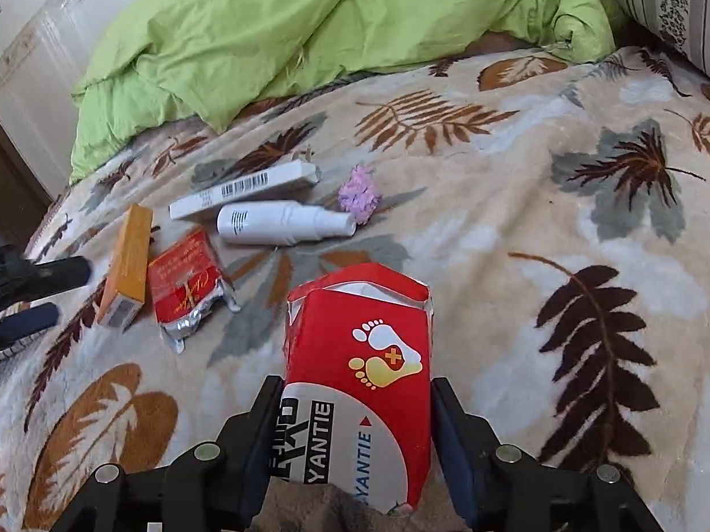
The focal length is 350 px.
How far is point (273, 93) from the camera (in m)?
0.45
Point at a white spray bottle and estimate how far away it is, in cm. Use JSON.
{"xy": [280, 223], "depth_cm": 22.0}
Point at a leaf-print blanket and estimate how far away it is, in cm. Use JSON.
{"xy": [561, 239], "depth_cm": 17.1}
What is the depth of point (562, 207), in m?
0.19
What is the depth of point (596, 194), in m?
0.18
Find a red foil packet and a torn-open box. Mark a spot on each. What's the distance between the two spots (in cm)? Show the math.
Red foil packet: pixel (186, 286), depth ~ 21.1 cm
Torn-open box: pixel (361, 388), depth ~ 10.0 cm
Gap in the image plane ~ 11.6 cm
Depth gap = 21.1 - 10.0 = 11.1 cm
Total distance = sqrt(gap in the image plane**2 + depth gap**2) = sqrt(11.6**2 + 11.1**2) = 16.1 cm
